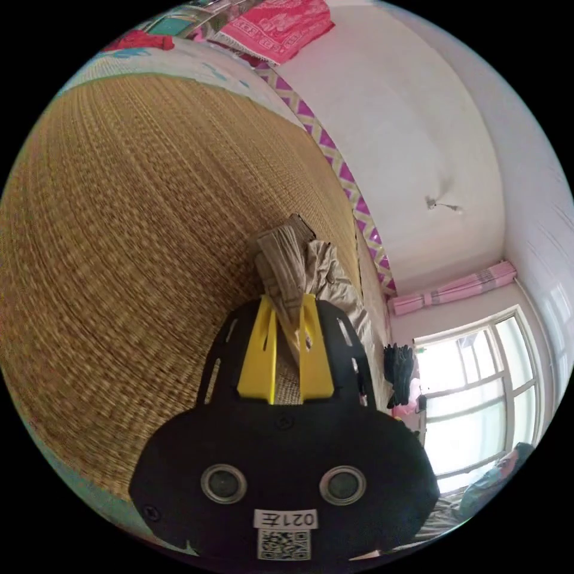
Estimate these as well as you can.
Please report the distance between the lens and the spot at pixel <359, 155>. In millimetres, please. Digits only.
1546
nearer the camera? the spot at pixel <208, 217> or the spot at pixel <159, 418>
spot at pixel <159, 418>
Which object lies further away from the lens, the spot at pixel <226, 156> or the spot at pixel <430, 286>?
spot at pixel <430, 286>
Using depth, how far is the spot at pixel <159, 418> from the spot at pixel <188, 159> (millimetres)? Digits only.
376
